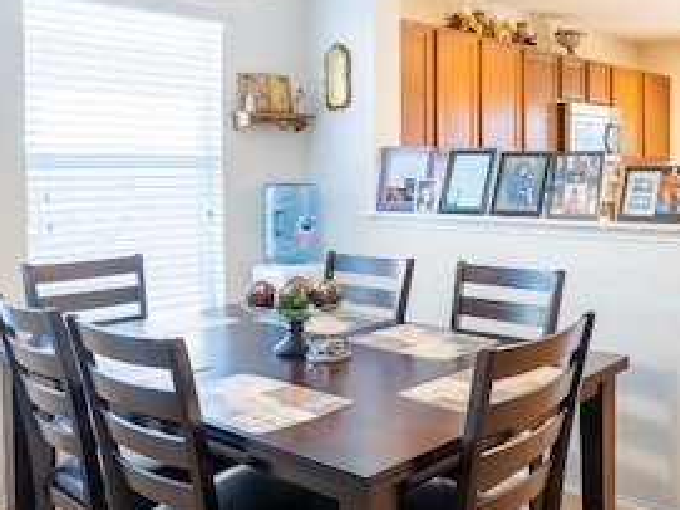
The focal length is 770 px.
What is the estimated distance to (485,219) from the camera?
3270 mm

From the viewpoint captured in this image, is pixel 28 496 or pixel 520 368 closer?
pixel 520 368

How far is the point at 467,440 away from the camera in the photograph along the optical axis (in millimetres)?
1541

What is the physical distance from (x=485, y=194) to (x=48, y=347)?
179 cm

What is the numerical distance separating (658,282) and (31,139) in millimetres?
2535

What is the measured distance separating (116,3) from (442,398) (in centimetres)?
246

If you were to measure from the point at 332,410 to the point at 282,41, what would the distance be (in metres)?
2.69

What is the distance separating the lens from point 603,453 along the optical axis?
2.22m

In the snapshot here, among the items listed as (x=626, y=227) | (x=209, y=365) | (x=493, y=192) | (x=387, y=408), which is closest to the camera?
(x=387, y=408)

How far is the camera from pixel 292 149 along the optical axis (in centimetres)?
420

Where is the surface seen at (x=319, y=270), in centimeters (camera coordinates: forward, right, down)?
(394, -7, 7)

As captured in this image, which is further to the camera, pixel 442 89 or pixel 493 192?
pixel 442 89

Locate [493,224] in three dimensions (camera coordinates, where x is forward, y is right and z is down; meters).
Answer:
(3.24, 0.67, -0.13)

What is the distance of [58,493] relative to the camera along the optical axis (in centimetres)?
242

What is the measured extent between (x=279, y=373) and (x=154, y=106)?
1891mm

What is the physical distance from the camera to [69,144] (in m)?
3.45

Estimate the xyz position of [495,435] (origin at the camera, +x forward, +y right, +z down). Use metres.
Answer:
(1.58, 0.33, 0.37)

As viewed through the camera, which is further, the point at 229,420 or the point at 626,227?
the point at 626,227

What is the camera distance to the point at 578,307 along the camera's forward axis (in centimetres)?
298

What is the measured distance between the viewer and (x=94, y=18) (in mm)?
3477

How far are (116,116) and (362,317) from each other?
4.87ft

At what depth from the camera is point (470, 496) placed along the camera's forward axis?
157cm

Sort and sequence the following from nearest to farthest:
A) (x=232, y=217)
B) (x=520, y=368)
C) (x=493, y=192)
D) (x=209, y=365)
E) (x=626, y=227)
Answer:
1. (x=520, y=368)
2. (x=209, y=365)
3. (x=626, y=227)
4. (x=493, y=192)
5. (x=232, y=217)
